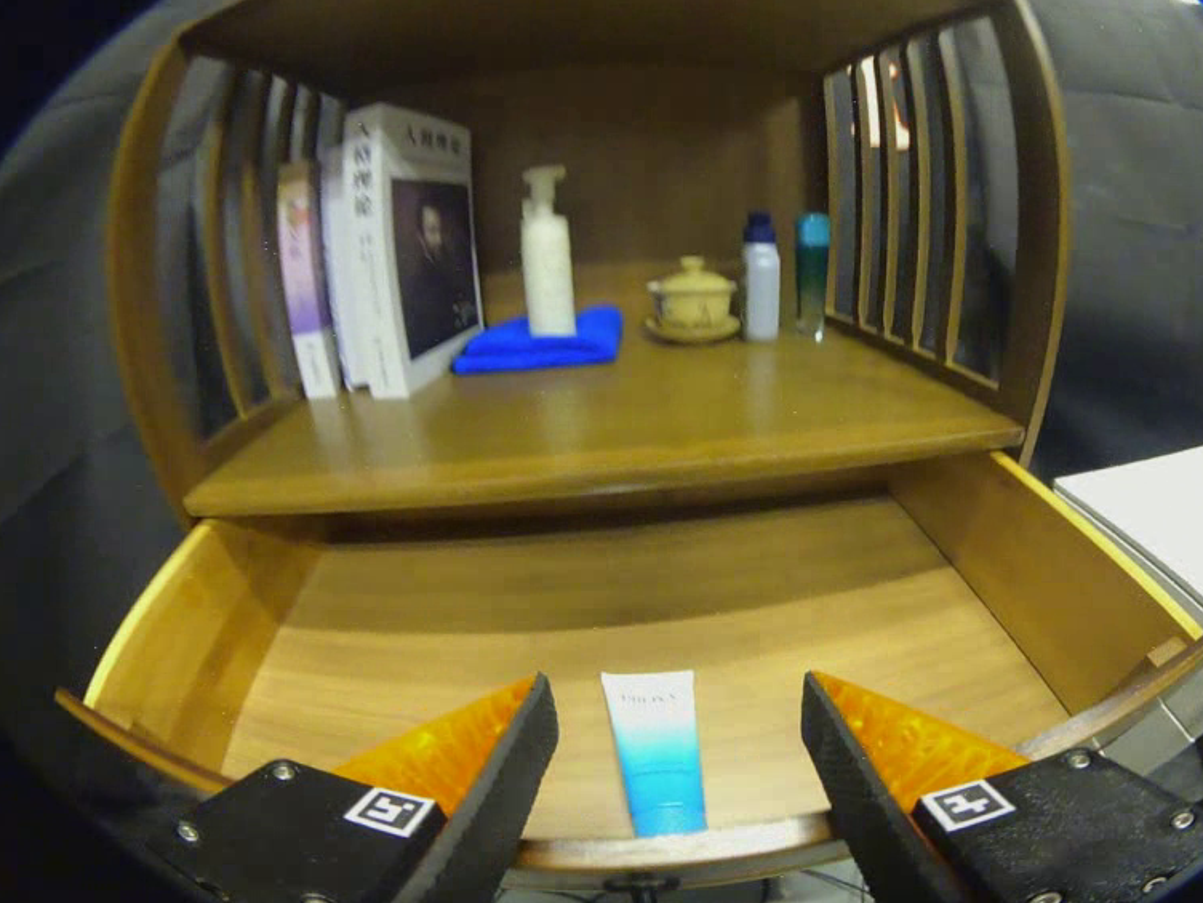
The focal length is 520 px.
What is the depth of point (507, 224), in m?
0.477
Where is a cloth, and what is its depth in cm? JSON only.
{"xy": [530, 351], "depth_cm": 41.0}
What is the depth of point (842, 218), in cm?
49.6
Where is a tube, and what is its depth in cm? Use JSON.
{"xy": [656, 750], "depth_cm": 21.7}
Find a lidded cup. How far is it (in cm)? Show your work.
Position in the image: (693, 296)
Edges: (651, 301), (733, 301)
Apparent span = 733 - 651 = 82 px
Physical span ≈ 7.3 cm
Depth = focal length * physical span / apparent span = 520 * 7.3 / 82 = 46.3 cm
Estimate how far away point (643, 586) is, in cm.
33.7
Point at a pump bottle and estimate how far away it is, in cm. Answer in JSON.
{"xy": [547, 255], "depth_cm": 41.3}
